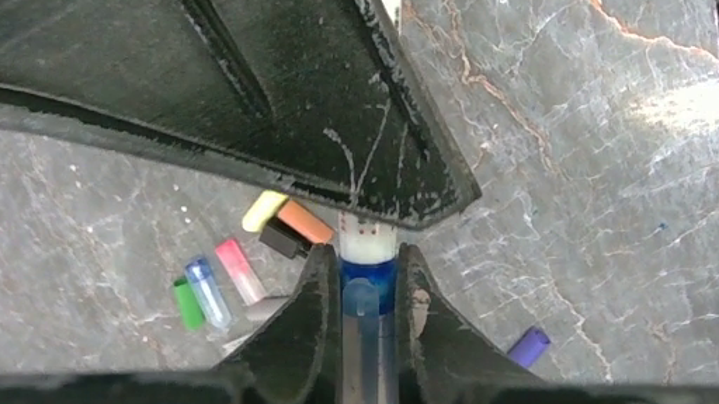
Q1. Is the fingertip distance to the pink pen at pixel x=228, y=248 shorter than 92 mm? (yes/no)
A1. no

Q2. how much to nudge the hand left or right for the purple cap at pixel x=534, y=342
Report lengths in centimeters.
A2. right 8.4 cm

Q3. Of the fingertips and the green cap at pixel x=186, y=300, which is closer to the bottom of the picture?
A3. the green cap at pixel x=186, y=300

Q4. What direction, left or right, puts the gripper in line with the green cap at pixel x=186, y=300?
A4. left

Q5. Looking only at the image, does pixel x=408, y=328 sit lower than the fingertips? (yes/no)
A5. yes

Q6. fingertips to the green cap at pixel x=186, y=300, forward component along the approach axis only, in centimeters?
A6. 9.7 cm

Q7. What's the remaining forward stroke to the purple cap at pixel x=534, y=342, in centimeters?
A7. 5.6 cm

